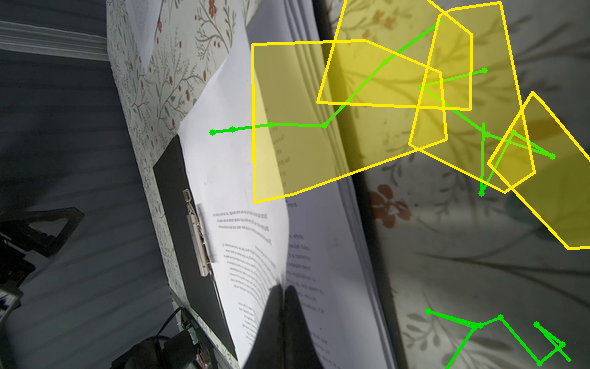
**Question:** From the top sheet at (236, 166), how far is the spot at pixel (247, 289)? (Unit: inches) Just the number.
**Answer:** 4.6

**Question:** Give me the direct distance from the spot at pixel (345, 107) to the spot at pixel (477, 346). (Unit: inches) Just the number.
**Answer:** 3.9

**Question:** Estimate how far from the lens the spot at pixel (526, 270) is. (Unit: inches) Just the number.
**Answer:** 2.5

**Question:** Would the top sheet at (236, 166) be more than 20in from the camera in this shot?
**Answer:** nope

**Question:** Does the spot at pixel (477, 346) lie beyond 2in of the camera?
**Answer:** yep

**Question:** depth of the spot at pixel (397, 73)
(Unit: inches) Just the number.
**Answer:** 3.0

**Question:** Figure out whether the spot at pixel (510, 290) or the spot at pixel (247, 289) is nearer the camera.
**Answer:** spot at pixel (510, 290)

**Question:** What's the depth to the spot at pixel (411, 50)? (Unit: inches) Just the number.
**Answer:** 2.9

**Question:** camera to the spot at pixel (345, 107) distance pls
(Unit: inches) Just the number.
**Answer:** 3.7

